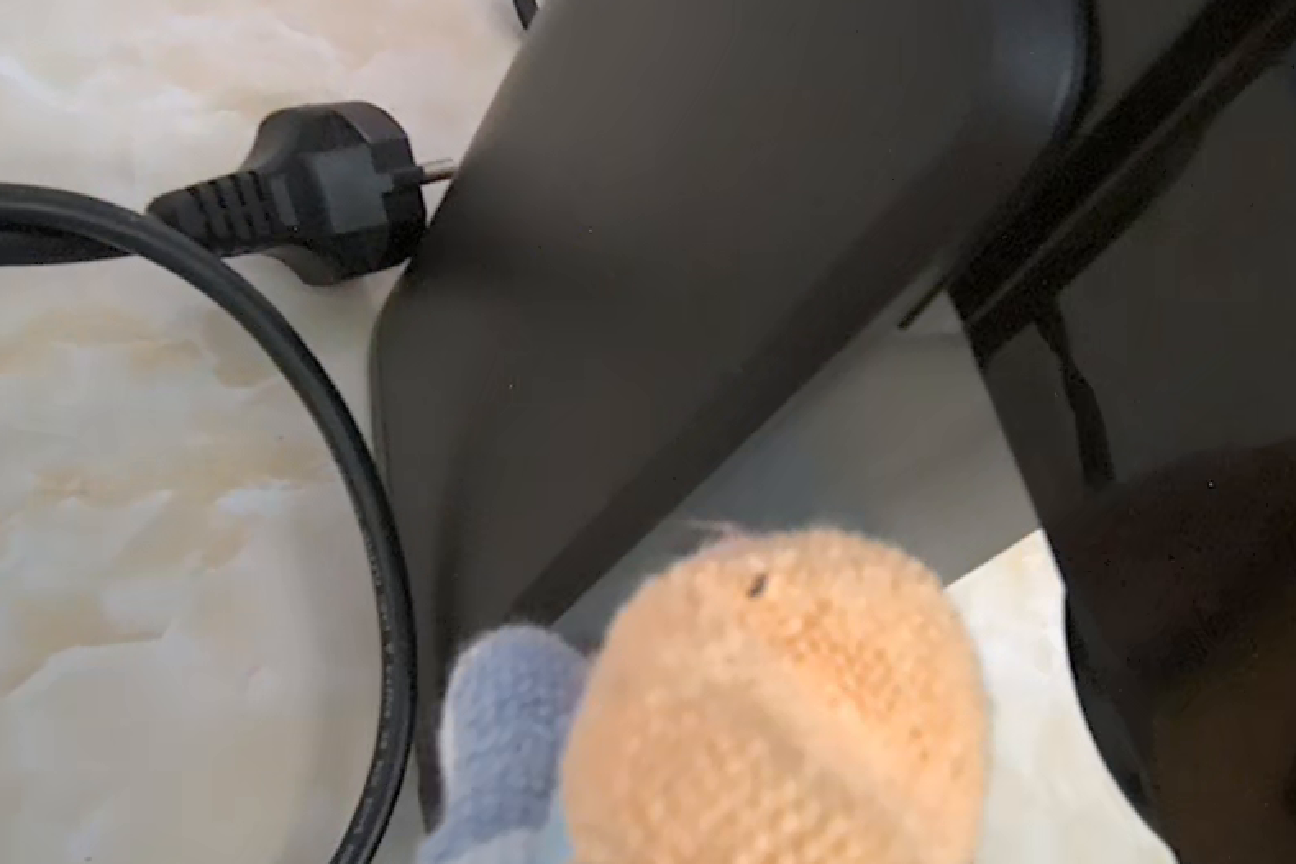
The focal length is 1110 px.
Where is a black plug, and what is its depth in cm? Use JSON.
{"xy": [317, 200], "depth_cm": 23.3}
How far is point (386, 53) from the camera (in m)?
0.30
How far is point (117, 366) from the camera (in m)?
0.23
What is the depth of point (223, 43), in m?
0.28
